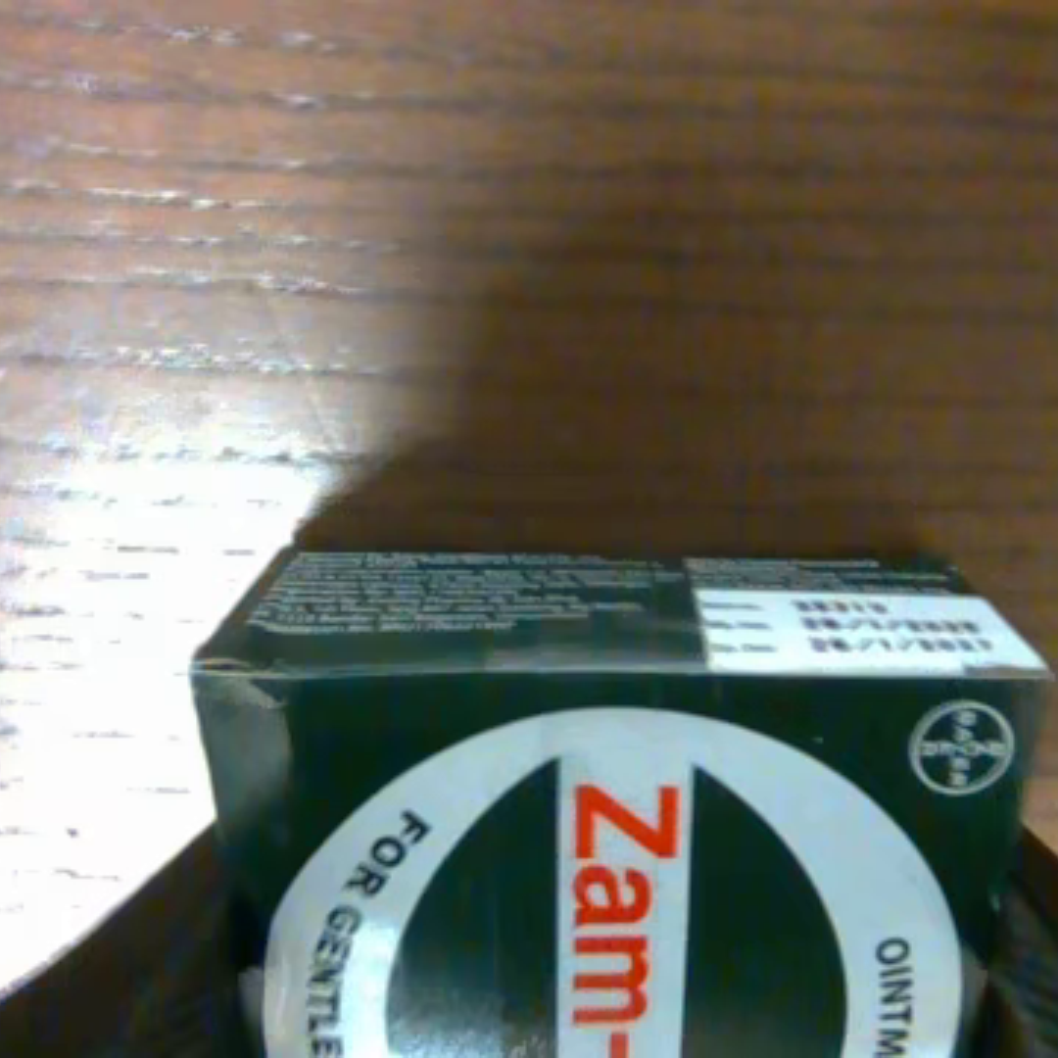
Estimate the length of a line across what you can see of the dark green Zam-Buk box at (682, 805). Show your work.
True size ≈ 5.5 cm
Endpoints: (218, 805), (1021, 805)
Size in the image = 1021 − 218 = 803 px
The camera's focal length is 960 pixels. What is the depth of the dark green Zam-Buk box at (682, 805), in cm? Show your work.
Distance from the camera = focal length × true size / size in the image = 960 × 5.5 / 803 = 6.6 cm
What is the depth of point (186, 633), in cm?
9.2
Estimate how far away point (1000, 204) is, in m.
0.083
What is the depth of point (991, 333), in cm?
8.6
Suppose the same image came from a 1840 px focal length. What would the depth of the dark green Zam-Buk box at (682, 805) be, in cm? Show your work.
Distance from the camera = focal length × true size / size in the image = 1840 × 5.5 / 803 = 12.6 cm
